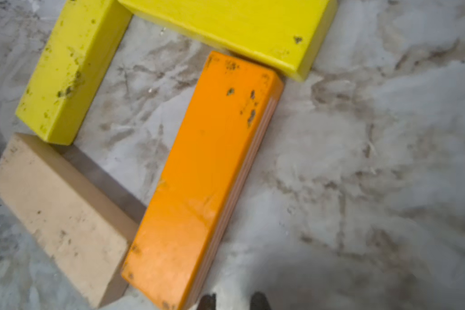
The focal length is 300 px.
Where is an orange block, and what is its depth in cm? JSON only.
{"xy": [232, 107], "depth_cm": 10.7}
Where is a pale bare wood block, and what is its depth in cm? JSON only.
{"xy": [75, 222], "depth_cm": 12.6}
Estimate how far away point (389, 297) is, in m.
0.093
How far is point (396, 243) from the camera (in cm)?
9.4
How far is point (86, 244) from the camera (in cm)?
12.2
